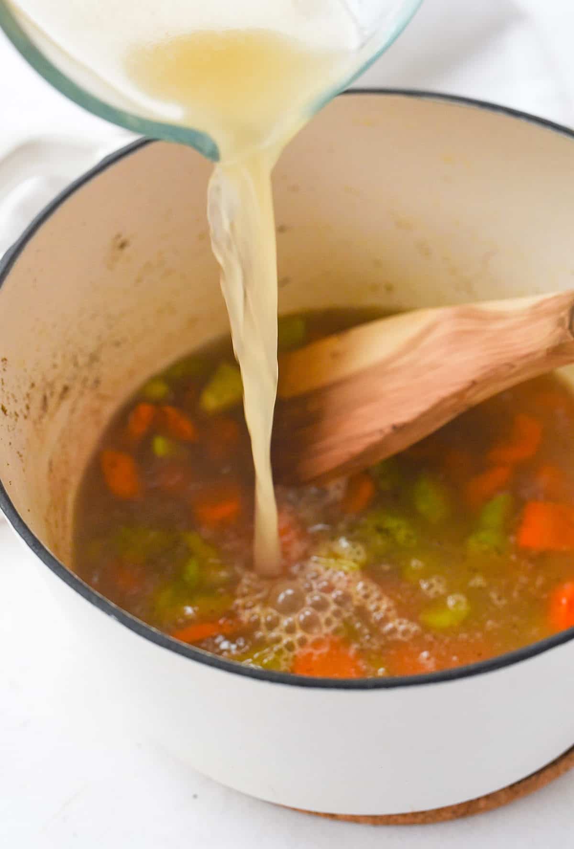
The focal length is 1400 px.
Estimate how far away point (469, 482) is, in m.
0.505
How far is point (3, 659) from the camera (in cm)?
45.3
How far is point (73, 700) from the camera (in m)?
0.443
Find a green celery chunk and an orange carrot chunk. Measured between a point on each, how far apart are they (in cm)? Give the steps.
Green celery chunk: at (491, 526), depth ≈ 48.8 cm
Orange carrot chunk: at (328, 660), depth ≈ 45.6 cm
Offset across the image ≈ 7.1 cm
Depth offset = 48.8 - 45.6 = 3.2 cm
Distance = sqrt(offset across the image^2 + depth offset^2) = sqrt(7.1^2 + 3.2^2) = 7.8 cm
